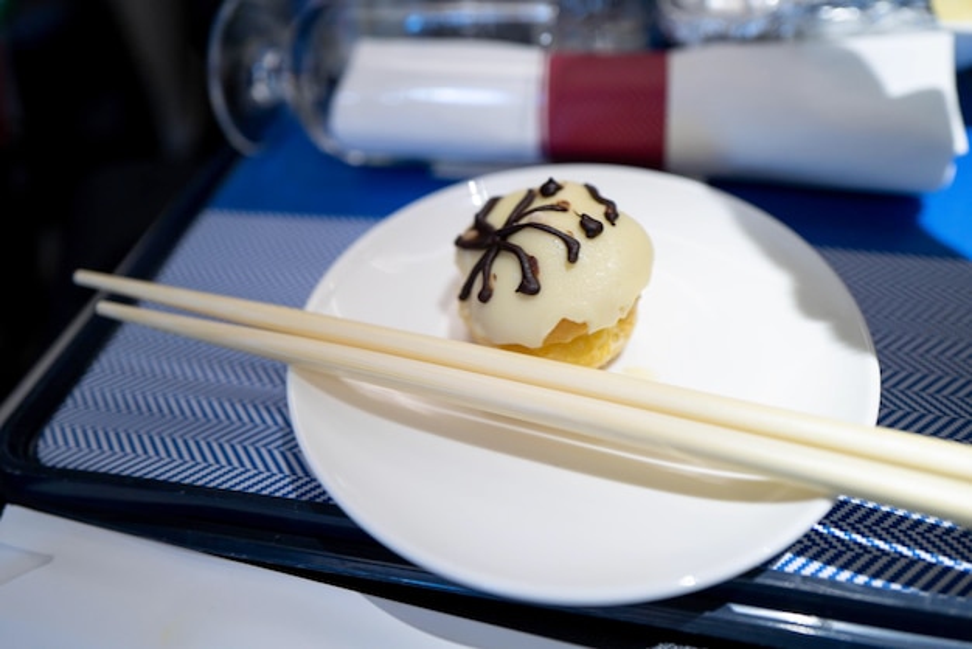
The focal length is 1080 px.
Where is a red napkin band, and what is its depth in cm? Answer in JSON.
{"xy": [606, 107], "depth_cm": 33.3}
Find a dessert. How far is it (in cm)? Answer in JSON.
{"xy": [553, 274], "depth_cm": 24.2}
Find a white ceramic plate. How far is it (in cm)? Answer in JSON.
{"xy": [573, 491], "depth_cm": 22.5}
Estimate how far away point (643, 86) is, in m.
0.331
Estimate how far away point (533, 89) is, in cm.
34.0
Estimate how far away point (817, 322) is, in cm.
24.9
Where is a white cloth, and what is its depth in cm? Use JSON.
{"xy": [704, 109], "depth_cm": 32.2}
